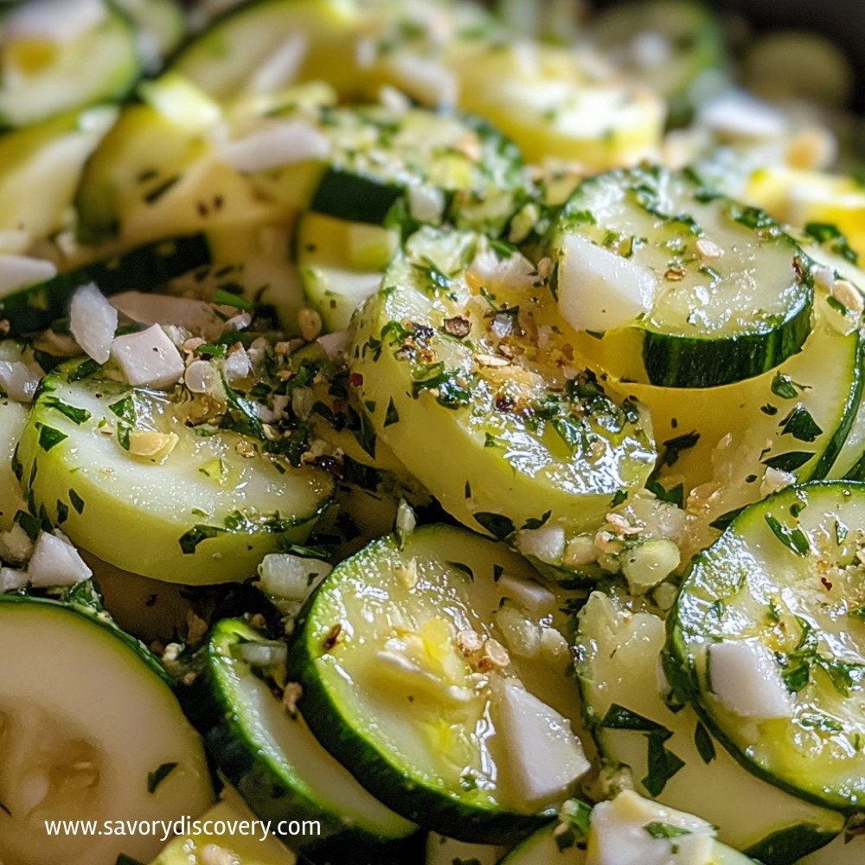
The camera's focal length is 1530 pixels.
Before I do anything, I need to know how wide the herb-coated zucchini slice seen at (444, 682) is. 43 millimeters
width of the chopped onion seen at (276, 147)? 8 millimeters
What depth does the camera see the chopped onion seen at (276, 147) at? 261 millimeters
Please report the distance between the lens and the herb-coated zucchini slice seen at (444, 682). 200 millimeters
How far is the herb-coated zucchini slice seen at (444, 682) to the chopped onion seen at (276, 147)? 105 millimeters
